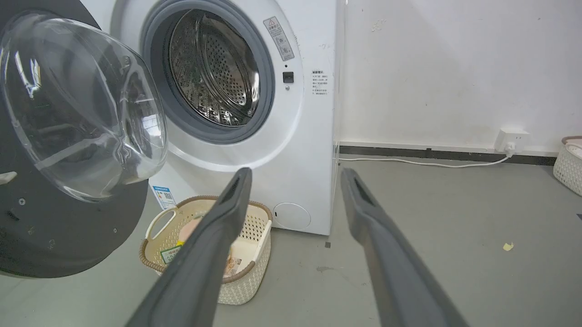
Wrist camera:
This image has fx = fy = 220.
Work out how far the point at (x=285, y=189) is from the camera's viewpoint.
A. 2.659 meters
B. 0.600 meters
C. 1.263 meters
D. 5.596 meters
B
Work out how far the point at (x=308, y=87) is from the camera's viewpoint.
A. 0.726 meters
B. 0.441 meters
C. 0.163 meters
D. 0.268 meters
B
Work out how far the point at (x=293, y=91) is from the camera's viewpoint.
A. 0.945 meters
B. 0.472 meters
B
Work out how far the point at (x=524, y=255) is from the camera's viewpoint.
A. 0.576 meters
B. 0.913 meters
A
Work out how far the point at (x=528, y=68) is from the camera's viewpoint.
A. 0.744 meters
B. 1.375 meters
A
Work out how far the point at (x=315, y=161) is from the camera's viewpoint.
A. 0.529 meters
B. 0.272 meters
A
